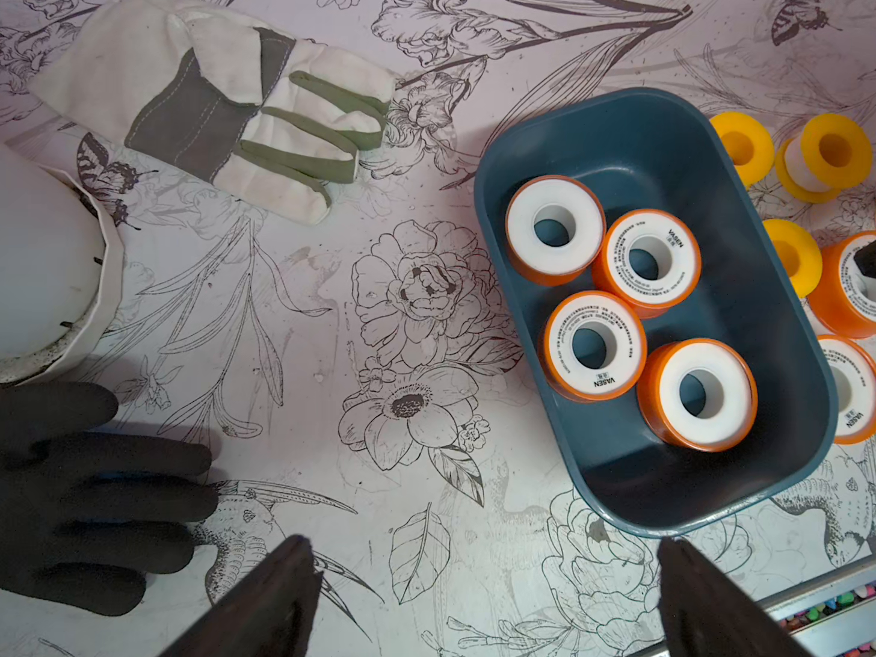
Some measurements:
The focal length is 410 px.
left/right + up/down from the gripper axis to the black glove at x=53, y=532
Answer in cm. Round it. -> Left by 26 cm, down by 12 cm
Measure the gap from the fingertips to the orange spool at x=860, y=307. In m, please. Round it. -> Around 0.34 m
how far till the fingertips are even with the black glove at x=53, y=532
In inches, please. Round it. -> Around 4 in
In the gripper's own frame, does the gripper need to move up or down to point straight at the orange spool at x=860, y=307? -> Down
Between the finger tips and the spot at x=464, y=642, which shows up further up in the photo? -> The finger tips
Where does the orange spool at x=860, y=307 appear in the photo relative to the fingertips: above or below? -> Above
